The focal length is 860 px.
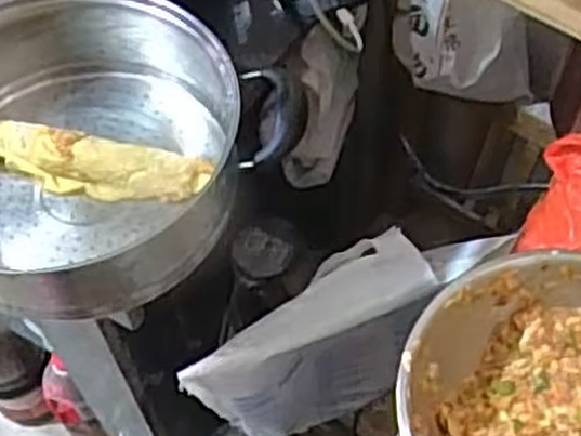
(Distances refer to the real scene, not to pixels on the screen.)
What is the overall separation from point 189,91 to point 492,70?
0.290 metres

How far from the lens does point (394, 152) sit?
1021mm

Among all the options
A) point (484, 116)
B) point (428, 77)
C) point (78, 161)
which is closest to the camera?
point (78, 161)

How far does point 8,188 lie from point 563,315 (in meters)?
0.422

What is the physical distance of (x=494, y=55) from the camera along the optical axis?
2.586 ft

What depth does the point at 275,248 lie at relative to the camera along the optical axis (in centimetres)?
95.4

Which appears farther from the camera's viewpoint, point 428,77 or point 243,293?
point 243,293

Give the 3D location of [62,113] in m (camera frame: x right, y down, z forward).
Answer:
(-0.187, -0.086, 0.715)

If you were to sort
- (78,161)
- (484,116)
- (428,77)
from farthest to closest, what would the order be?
(484,116) → (428,77) → (78,161)

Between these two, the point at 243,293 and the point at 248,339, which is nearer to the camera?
the point at 248,339

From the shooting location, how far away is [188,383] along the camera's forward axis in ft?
2.281

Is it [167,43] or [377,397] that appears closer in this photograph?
[167,43]

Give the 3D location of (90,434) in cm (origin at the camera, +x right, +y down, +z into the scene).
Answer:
(-28.4, 30.7, 121.9)

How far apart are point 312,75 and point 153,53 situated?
16.7cm

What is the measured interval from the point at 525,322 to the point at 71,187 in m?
0.355

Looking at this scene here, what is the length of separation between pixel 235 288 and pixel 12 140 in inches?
13.33

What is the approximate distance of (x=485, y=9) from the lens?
74.1 cm

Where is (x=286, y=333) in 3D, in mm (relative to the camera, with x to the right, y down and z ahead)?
(-3, 94, 696)

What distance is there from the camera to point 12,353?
46.50 inches

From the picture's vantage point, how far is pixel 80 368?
4.121ft

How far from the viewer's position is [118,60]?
28.13 inches

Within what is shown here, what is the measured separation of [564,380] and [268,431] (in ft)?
1.756

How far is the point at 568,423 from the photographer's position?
477 millimetres
